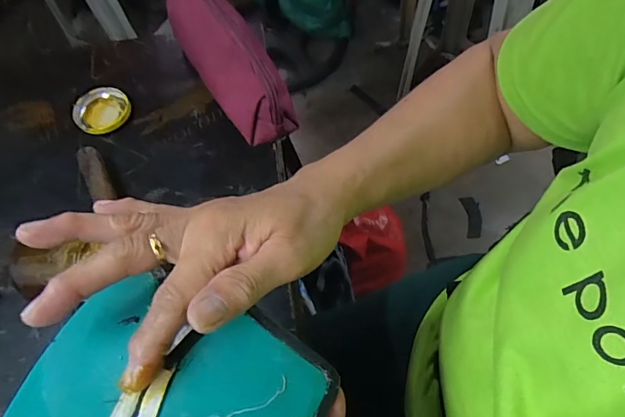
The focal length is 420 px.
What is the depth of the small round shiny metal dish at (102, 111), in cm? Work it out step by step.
Edges: (72, 111), (132, 111)
True size ≈ 6.6 cm
Size in pixels = 132 - 72 = 60 px
Distance = focal length * true size / size in pixels = 420 * 6.6 / 60 = 46.2 cm
